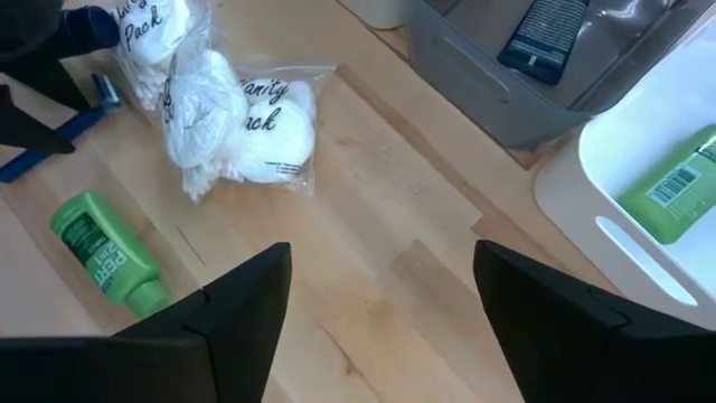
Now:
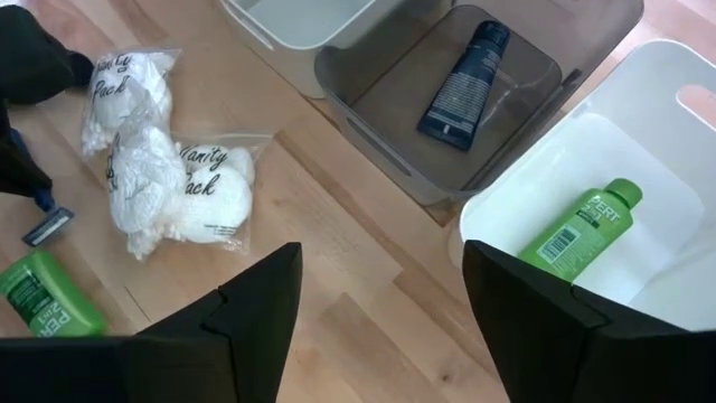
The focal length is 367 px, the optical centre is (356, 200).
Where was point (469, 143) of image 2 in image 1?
[558, 76]
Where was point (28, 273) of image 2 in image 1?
[81, 212]
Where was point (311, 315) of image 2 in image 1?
[381, 262]
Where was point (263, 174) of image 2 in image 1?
[325, 111]
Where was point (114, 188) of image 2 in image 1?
[171, 118]
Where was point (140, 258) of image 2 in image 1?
[195, 198]
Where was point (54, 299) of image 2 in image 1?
[109, 239]
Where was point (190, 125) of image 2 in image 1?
[243, 59]
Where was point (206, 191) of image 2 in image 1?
[266, 126]
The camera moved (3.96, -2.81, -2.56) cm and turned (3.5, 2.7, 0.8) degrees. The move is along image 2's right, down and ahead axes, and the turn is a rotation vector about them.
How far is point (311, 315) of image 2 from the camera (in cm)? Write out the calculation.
Same point in image 1: (381, 262)
Lens distortion: small
Corrected for the turn = (381, 262) rotated by (-3.5, -2.7, -0.8) degrees = (365, 285)
Parallax in x = 365 - 311 = 54 px
Pixels from centre = 365 - 356 = 9 px
Depth = (focal length * move right - pixels from centre * move ahead) / parallax = (367 * 3.96 - 9 * (-2.56)) / 54 = (1453.32 - (-23.04)) / 54 = 1476.36 / 54 = 27.3 cm
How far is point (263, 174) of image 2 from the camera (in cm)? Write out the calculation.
Same point in image 1: (325, 111)
Lens distortion: small
Corrected for the turn = (325, 111) rotated by (-3.5, -2.7, -0.8) degrees = (307, 135)
Parallax in x = 307 - 263 = 44 px
Pixels from centre = 307 - 356 = -49 px
Depth = (focal length * move right - pixels from centre * move ahead) / parallax = (367 * 3.96 - (-49) * (-2.56)) / 44 = (1453.32 - 125.44) / 44 = 1327.88 / 44 = 30.2 cm
